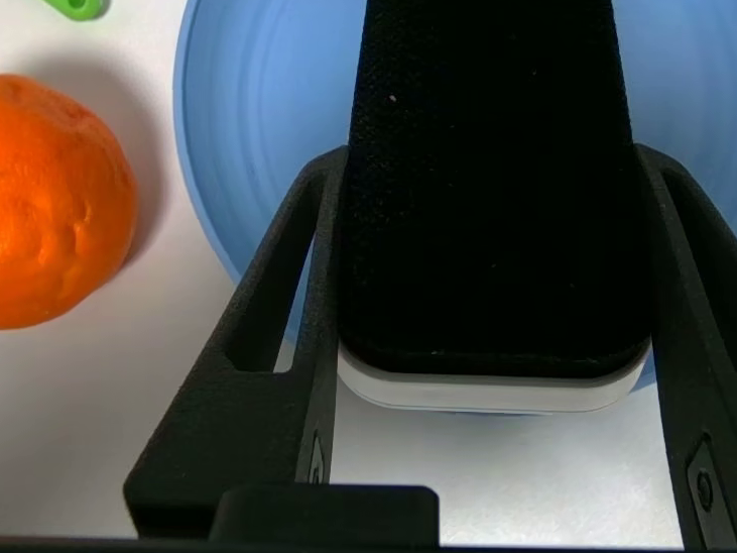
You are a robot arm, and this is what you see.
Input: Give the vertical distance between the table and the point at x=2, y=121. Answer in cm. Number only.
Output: 6.7
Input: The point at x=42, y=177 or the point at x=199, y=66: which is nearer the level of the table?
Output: point at x=199, y=66
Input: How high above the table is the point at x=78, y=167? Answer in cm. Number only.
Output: 5.2
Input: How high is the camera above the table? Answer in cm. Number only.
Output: 22.5
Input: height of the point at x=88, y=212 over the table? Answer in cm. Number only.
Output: 4.8
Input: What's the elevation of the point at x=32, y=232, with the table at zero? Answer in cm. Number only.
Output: 6.1
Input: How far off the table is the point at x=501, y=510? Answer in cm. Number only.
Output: 0.0
